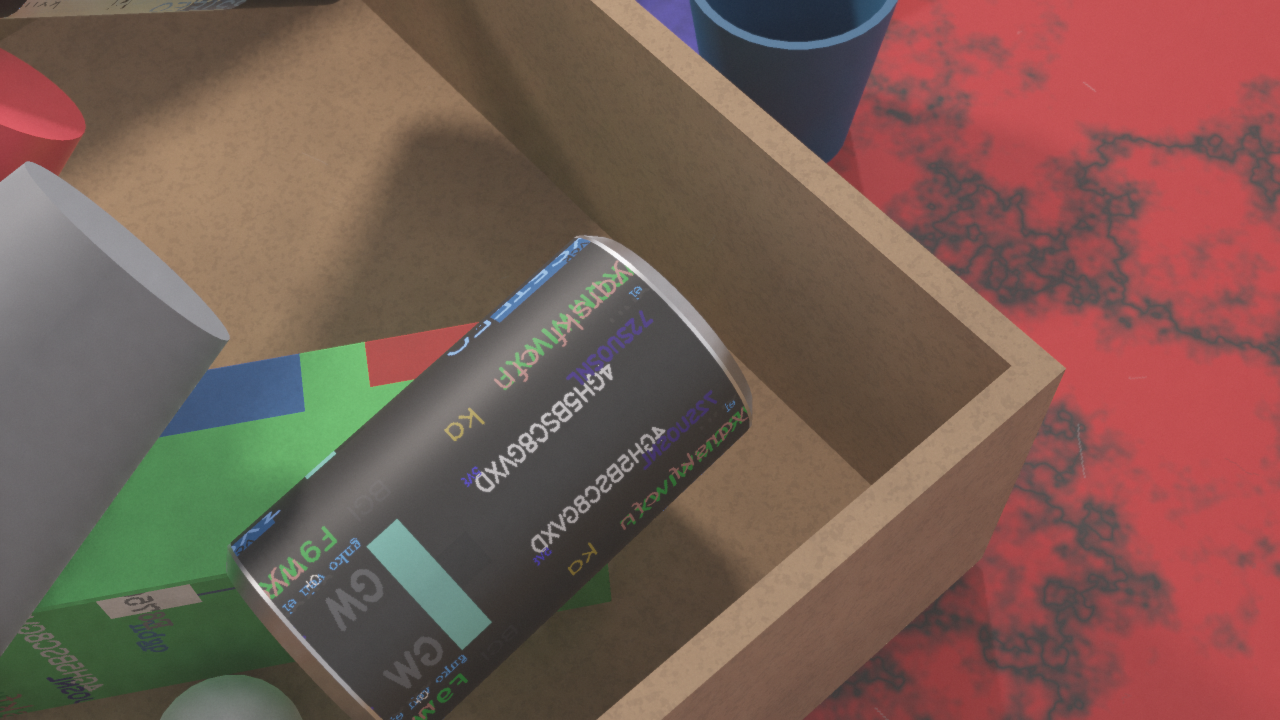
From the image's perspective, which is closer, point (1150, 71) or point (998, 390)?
point (998, 390)

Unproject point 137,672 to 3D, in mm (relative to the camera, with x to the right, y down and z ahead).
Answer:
(-146, 91, 451)

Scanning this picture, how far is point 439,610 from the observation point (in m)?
0.351

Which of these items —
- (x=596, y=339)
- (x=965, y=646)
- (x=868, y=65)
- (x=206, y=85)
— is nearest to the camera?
(x=596, y=339)

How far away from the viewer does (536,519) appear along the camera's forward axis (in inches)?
14.03

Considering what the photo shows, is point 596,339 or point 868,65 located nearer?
point 596,339

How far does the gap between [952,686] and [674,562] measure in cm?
9.1

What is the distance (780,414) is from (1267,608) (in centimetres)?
16.0

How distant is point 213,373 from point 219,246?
0.390ft

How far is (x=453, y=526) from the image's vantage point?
351 mm

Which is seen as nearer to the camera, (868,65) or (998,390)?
(998,390)

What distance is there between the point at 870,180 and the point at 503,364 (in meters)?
0.235

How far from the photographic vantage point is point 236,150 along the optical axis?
1.852ft

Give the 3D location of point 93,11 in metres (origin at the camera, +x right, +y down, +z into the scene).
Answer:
(-0.155, -0.099, 0.440)

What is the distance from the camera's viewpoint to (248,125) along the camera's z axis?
0.570 meters

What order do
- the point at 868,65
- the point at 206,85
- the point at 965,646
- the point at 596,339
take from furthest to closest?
the point at 206,85, the point at 868,65, the point at 965,646, the point at 596,339

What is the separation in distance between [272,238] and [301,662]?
23.3 cm

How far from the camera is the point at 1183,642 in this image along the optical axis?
0.471 m

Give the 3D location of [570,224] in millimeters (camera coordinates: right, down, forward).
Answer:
(-24, -48, 545)

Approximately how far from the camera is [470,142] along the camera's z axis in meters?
0.564

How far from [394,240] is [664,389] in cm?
20.8

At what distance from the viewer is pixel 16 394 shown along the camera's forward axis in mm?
335

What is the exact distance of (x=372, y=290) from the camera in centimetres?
53.3
